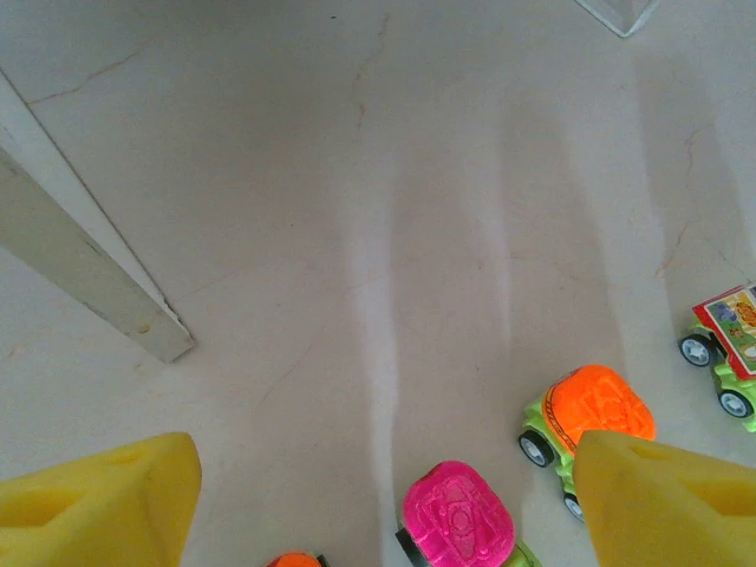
For the pink-topped car at (461, 526) to get to the orange-topped car at (592, 398), it must be dragged across the image to the right.
The vertical direction in the picture that takes the orange-topped car at (592, 398) to the pink-topped car at (461, 526) is down.
